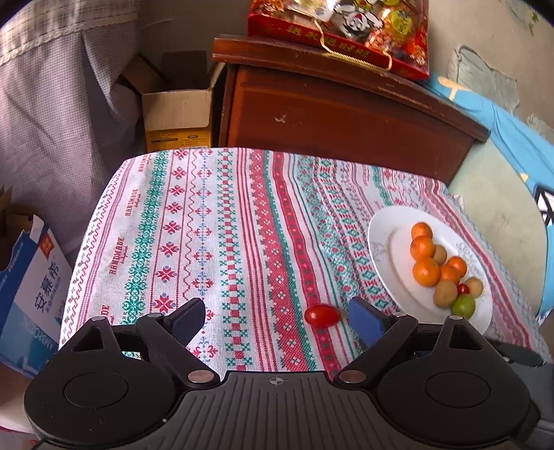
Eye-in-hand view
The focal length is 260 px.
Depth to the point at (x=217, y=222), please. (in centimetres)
Approximately 26.0 cm.
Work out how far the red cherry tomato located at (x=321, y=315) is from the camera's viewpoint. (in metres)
Approximately 0.196 m.
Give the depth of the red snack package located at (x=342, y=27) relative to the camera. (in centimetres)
Approximately 36.1 cm.
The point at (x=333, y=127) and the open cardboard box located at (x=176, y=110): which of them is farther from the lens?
The open cardboard box located at (x=176, y=110).
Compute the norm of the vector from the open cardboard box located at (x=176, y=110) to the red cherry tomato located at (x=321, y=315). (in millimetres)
Approximately 396 mm.
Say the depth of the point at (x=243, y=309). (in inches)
Approximately 7.9 in.
